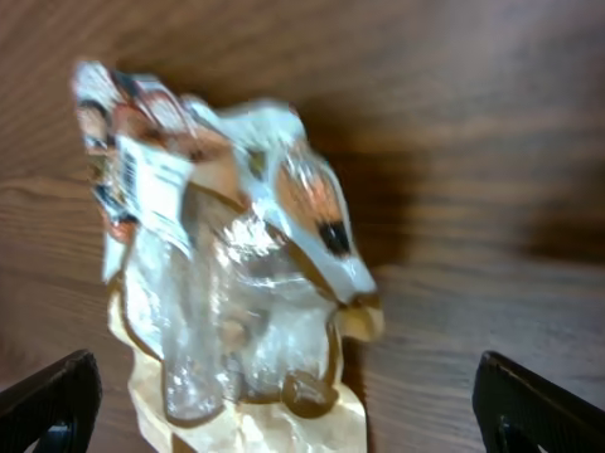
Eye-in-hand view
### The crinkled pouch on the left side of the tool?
Yep.

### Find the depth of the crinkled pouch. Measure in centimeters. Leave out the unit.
13.7

